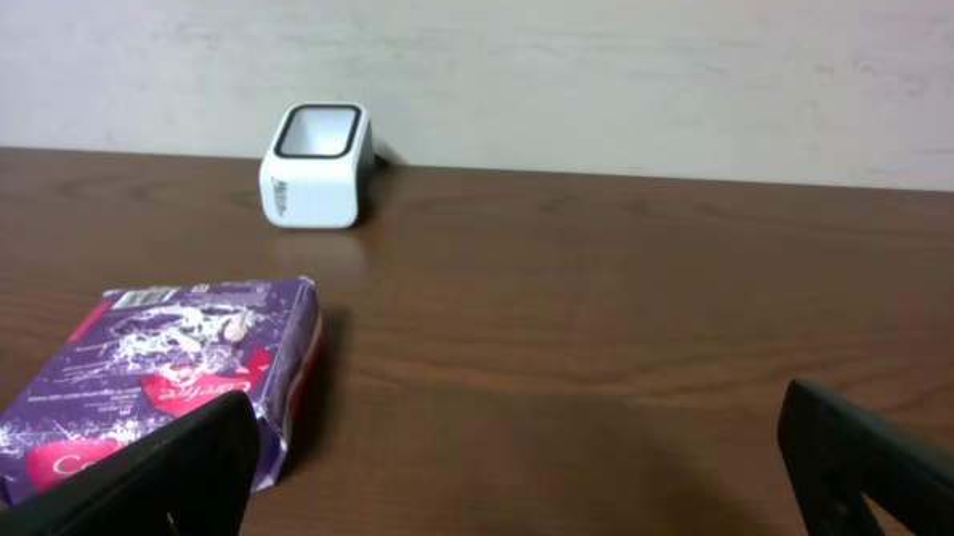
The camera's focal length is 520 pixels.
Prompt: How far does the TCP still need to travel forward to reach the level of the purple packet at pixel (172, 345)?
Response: 14.6 centimeters.

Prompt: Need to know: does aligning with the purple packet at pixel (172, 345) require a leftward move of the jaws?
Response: yes

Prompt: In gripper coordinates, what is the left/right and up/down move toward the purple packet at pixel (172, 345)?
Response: Left 17.3 centimeters and down 8.6 centimeters.

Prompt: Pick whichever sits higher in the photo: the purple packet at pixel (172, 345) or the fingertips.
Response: The purple packet at pixel (172, 345).

